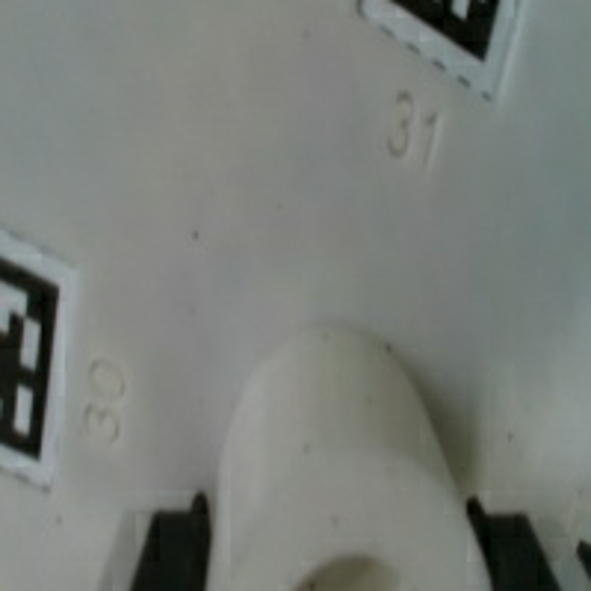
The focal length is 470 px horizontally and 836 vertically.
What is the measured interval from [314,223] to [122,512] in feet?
0.16

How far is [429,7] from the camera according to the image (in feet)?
0.26

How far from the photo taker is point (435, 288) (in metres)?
0.09

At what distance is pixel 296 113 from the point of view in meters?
0.08

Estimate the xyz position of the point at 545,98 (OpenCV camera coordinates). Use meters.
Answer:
(0.045, -0.020, 0.083)

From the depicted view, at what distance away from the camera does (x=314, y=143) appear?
0.08m

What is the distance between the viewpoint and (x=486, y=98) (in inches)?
3.26

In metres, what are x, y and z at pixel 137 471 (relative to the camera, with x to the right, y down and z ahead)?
(-0.030, 0.019, 0.091)

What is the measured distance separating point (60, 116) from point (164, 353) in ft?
0.09

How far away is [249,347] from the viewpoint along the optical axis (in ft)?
0.29

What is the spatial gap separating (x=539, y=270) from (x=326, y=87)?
4.5cm

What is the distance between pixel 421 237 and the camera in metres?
0.09

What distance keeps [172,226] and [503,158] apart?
6.0cm

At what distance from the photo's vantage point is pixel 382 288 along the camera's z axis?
0.288 feet

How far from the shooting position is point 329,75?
8.1 centimetres

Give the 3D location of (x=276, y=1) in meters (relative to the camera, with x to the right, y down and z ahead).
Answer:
(-0.003, -0.028, 0.079)

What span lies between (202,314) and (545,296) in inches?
2.57
